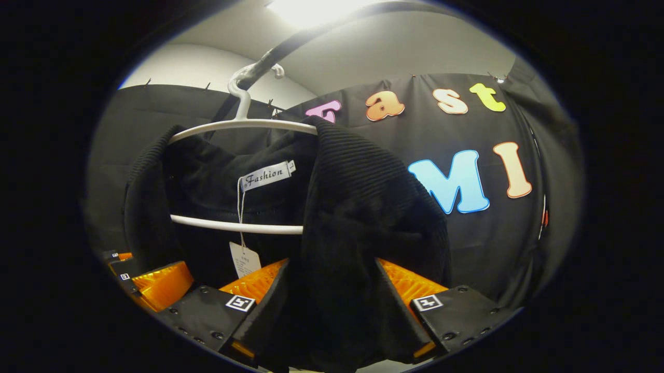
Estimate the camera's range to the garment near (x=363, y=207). 11.7 centimetres
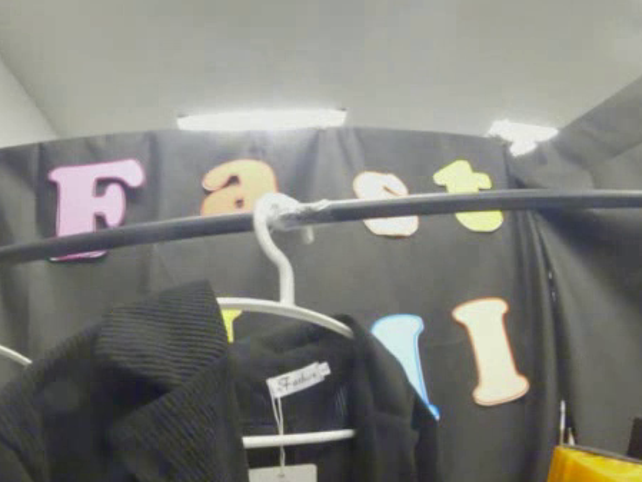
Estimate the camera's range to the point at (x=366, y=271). 114.4 centimetres
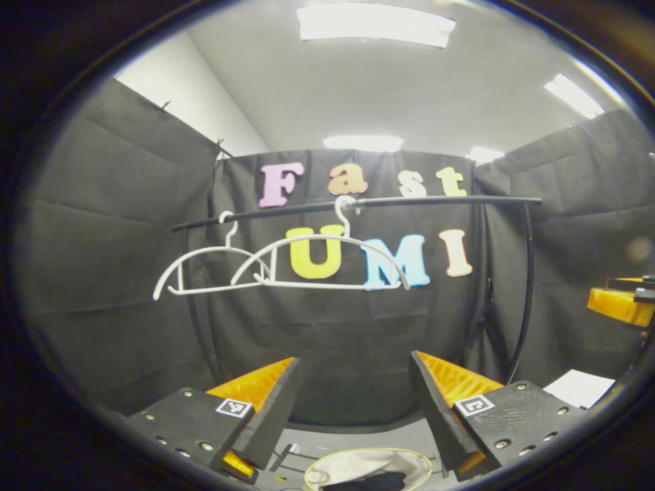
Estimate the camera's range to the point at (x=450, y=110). 162.2 centimetres
